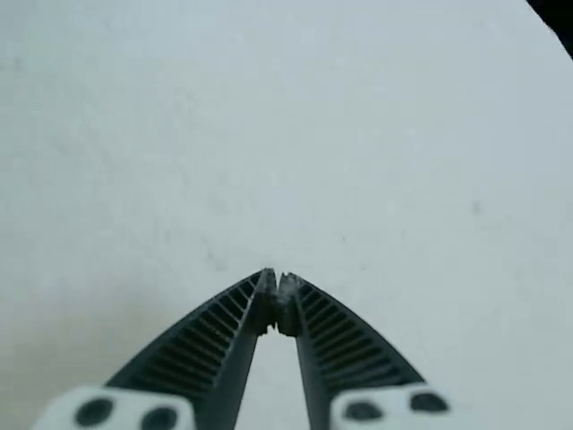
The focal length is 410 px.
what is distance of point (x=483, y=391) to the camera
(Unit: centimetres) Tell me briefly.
It's about 26.1 cm away.

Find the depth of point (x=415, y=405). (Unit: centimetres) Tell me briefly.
Its depth is about 7.6 cm.

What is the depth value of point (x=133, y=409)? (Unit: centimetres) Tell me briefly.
It's about 7.4 cm away.

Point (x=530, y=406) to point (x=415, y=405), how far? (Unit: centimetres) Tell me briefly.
About 25.4 cm.

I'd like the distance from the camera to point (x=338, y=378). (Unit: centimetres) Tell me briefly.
It's roughly 8.7 cm from the lens.

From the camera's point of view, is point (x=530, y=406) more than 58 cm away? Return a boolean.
false

